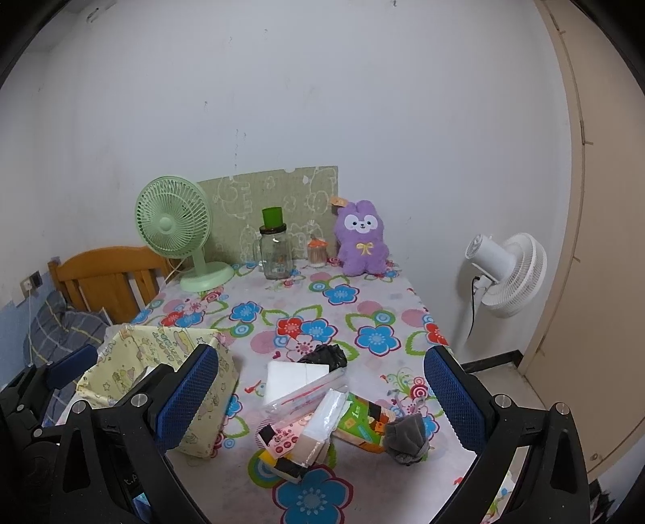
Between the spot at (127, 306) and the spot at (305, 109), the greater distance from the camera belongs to the spot at (127, 306).
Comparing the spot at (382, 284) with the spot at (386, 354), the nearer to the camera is the spot at (386, 354).
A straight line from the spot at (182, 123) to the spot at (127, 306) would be 777 mm long.
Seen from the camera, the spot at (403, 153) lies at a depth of 658 mm.
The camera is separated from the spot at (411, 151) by 654 mm.
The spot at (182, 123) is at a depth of 590 mm.
